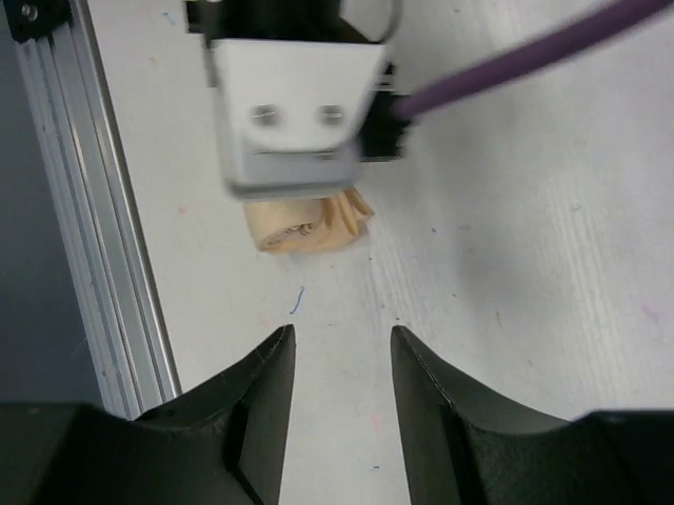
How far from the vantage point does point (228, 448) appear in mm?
68

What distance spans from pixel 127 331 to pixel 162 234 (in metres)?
0.098

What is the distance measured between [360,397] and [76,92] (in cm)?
36.9

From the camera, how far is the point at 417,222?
11.11 inches

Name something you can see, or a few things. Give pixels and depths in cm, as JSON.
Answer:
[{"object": "roll", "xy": [312, 225], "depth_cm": 27.8}]

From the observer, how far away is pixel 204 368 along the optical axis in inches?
13.89

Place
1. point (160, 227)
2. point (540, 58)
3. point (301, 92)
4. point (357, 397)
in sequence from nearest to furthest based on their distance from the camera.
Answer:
point (540, 58) < point (301, 92) < point (357, 397) < point (160, 227)

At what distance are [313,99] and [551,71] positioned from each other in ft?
0.647

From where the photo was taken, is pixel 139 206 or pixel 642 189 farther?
pixel 139 206

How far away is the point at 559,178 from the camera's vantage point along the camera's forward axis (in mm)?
251

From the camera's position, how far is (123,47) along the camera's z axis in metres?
0.360

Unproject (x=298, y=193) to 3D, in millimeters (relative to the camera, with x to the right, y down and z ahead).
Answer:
(-15, -21, 133)

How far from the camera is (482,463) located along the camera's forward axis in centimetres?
5.3

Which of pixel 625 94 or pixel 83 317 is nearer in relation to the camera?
pixel 625 94

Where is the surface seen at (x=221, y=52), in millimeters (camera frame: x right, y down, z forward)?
(-33, -55, 109)

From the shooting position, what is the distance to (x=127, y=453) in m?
0.042

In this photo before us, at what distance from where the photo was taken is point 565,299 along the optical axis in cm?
25.4

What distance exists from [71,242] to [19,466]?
42.9 centimetres
